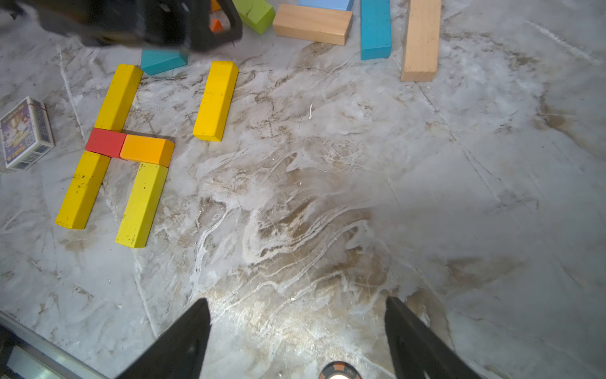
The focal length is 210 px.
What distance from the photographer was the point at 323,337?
0.186 m

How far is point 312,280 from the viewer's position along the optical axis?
0.198m

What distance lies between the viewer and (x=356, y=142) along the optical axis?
0.216 meters

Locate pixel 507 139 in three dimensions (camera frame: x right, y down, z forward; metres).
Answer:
(0.185, -0.040, 0.188)

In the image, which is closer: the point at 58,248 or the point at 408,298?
the point at 408,298

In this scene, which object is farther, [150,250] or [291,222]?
[150,250]

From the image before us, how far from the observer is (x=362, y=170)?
0.686 feet

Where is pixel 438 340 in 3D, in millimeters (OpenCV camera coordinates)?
(46, 46, 69)

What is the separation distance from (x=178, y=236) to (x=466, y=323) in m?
0.280

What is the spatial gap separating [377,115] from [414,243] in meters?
0.120

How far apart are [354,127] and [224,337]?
23.2cm

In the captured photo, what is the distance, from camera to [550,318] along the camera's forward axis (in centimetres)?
15.8

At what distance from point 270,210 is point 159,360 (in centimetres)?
16.0

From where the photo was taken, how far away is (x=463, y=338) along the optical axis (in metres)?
0.166

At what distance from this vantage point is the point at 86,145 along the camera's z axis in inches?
10.82

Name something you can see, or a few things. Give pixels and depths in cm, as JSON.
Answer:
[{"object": "table", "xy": [327, 196], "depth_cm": 21.1}]

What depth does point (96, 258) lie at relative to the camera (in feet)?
0.835

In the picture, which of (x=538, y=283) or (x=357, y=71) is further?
(x=357, y=71)
